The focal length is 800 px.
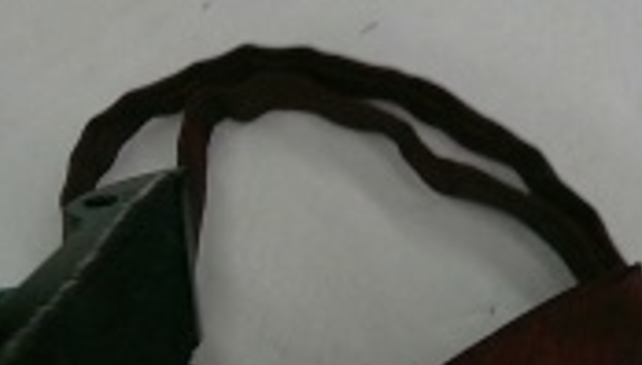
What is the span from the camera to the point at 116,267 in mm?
83

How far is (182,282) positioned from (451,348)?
73 millimetres

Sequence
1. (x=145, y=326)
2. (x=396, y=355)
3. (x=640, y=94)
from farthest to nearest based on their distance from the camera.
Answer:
(x=640, y=94) > (x=396, y=355) > (x=145, y=326)

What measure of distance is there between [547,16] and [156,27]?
0.100 meters

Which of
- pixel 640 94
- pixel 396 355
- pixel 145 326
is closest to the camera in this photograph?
pixel 145 326

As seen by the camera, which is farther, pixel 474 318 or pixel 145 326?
pixel 474 318

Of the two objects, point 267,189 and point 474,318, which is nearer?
point 474,318

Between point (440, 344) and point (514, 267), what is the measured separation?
2.3 centimetres

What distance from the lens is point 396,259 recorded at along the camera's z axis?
16.9cm

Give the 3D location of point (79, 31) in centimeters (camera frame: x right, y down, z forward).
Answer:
(-6.1, -3.9, 21.7)

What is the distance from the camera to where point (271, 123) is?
0.192m

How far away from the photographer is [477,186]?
0.548 feet

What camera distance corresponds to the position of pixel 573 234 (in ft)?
0.507

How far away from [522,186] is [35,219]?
0.358ft

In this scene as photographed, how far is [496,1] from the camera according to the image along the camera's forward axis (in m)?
0.200

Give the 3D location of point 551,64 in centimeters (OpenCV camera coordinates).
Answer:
(5.6, -2.8, 18.8)

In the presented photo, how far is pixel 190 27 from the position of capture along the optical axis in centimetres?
21.2

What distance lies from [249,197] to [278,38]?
0.046 m

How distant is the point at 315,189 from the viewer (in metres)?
0.181

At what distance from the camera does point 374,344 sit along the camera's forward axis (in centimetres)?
16.1

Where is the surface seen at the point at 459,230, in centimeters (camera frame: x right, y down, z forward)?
(3.0, 1.0, 17.0)

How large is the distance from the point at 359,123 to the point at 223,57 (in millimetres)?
34

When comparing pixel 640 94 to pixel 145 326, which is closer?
pixel 145 326
